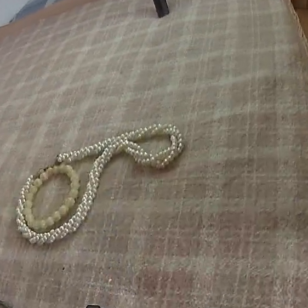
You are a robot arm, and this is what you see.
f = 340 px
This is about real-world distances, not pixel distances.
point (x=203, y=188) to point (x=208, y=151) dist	3.1 centimetres
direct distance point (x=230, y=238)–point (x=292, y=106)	11.2 centimetres
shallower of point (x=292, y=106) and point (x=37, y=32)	Point (x=292, y=106)
